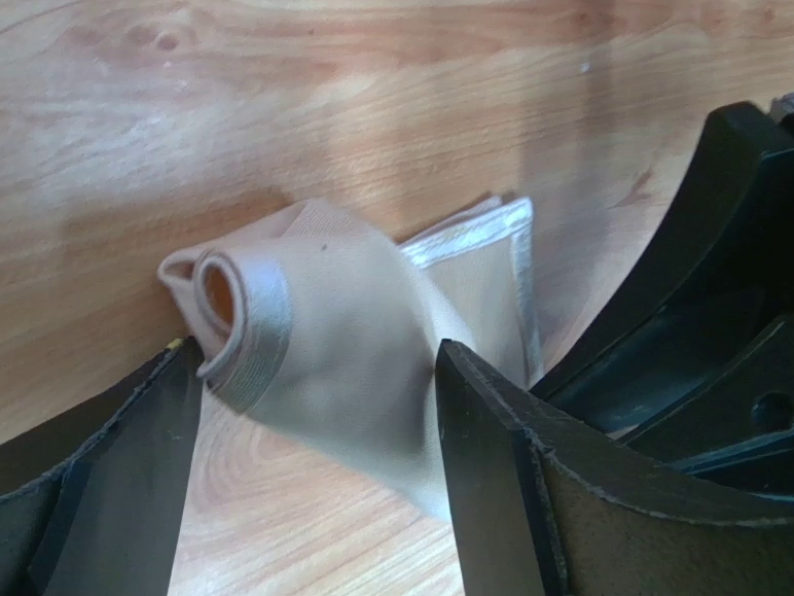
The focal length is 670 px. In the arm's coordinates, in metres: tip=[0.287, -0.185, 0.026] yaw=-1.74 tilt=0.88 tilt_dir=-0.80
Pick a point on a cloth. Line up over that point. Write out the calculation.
Cloth: pixel (323, 307)
Where the gripper would land: (317, 359)
Offset right in the picture: about -0.004 m
Offset up in the picture: about 0.013 m
Picture right, in the arm's axes = (cos(yaw), sin(yaw)) = (cos(-1.74), sin(-1.74)) = (-0.168, -0.986)
Picture up, in the arm's axes = (-sin(yaw), cos(yaw)) = (0.986, -0.168)
Move = offset right * picture right + offset up * picture up = -0.004 * (-0.168, -0.986) + 0.013 * (0.986, -0.168) = (0.013, 0.002) m
New position = tip + move = (0.287, -0.185) + (0.013, 0.002) = (0.300, -0.183) m
Length of the move = sqrt(0.013^2 + 0.002^2) = 0.013 m
Already lined up (within 0.02 m)? 0.013 < 0.02, so yes
